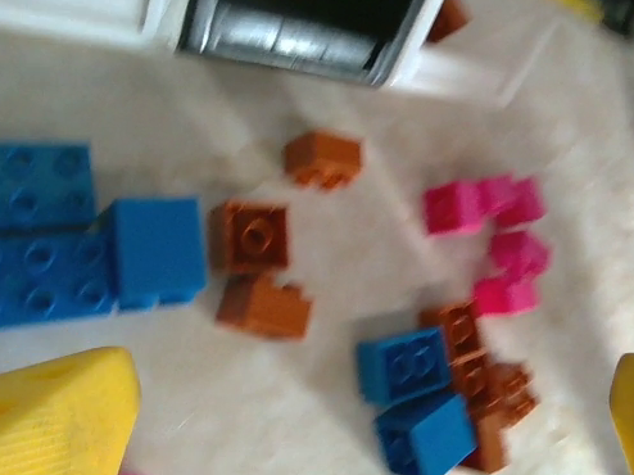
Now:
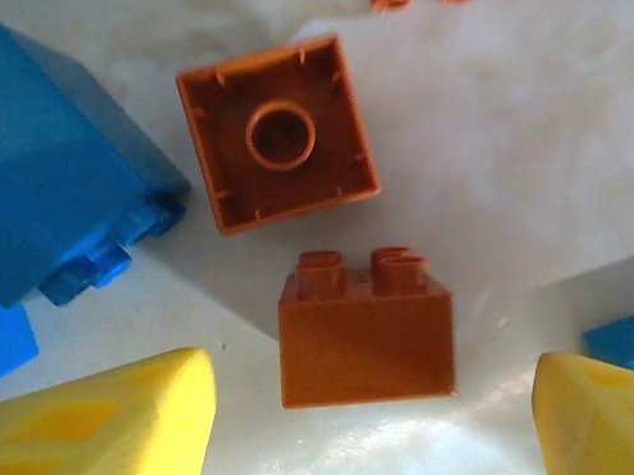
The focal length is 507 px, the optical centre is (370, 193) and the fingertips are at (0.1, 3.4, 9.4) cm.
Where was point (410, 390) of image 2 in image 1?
[288, 333]
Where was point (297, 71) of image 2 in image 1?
[266, 215]
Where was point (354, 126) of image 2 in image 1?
[287, 239]
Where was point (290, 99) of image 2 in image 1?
[260, 225]
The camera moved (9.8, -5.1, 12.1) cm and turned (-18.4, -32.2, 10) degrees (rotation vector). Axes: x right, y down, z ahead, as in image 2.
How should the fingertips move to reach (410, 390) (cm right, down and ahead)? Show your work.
Same point in image 1: (288, 333)
Lens distortion: small
With the camera's turn undone = (288, 333) rotated by (18.4, 32.2, -10) degrees = (597, 154)
Disparity in y = 154 - 390 = -236 px
Pixels from centre = 154 - 193 = -39 px
Depth = (focal length * move down - pixels from centre * move ahead) / disparity = (507 * (-5.1) - (-39) * 12.1) / (-236) = (-2585.7 - (-471.9)) / (-236) = -2113.8 / (-236) = 9.0 cm
Right of the camera = (x - centre x) * depth / focal length = (410 - 370) * 9.0 / 507 = 0.7 cm
Down from the camera = (y - centre y) * depth / focal length = (390 - 193) * 9.0 / 507 = 3.5 cm
From the fingertips = (right, down, depth) - fingertips = (0.7, 3.5, 9.0) - (0.1, 3.4, 9.4) = (0.6, 0.1, -0.4) cm
Would the fingertips close on that exact spot? yes
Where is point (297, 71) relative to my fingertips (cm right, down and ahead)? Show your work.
Same point in image 1: (266, 215)
Lens distortion: small
With the camera's turn undone = (266, 215) rotated by (18.4, 32.2, -10) degrees = (554, 34)
Disparity in x = 554 - 297 = 257 px
Pixels from centre = 554 - 370 = 184 px
Depth = (focal length * move right - pixels from centre * move ahead) / disparity = (507 * 9.8 - 184 * 12.1) / 257 = (4968.6 - 2226.4) / 257 = 2742.2 / 257 = 10.7 cm
Right of the camera = (x - centre x) * depth / focal length = (297 - 370) * 10.7 / 507 = -1.5 cm
Down from the camera = (y - centre y) * depth / focal length = (71 - 193) * 10.7 / 507 = -2.6 cm
From the fingertips = (right, down, depth) - fingertips = (-1.5, -2.6, 10.7) - (0.1, 3.4, 9.4) = (-1.6, -6.0, 1.3) cm
Would the fingertips close on that exact spot? no
